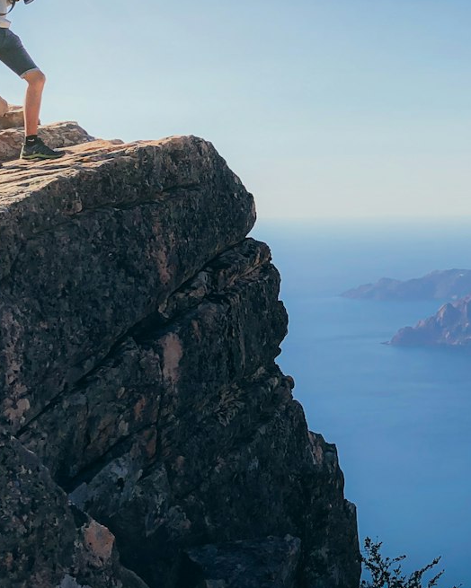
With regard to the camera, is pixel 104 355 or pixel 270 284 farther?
pixel 270 284

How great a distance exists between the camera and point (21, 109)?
2180 cm

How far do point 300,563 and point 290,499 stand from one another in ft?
5.53

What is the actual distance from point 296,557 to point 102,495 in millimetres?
5809

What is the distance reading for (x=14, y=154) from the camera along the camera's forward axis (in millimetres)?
18380

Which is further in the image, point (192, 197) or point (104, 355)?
point (192, 197)

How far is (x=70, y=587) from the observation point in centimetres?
900

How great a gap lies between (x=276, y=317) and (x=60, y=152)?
25.2 feet

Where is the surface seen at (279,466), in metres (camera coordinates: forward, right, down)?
(19.82, 1.21, 4.64)

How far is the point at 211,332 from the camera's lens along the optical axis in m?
18.0

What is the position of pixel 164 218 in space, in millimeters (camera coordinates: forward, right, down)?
(17194, -1664, -1800)

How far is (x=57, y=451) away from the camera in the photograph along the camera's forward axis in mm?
13742

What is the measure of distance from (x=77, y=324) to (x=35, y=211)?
235cm

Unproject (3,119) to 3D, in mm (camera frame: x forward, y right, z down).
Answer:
(20771, -6630, -4997)

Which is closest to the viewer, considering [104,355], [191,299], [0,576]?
[0,576]

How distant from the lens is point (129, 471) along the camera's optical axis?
50.1 ft

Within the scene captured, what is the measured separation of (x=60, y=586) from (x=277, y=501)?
36.9 ft

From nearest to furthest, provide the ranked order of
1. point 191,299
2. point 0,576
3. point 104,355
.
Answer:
point 0,576
point 104,355
point 191,299

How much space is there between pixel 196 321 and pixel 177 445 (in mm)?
2923

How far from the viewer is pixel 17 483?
350 inches

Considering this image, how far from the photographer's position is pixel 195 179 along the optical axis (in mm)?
18672

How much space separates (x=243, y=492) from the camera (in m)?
18.4
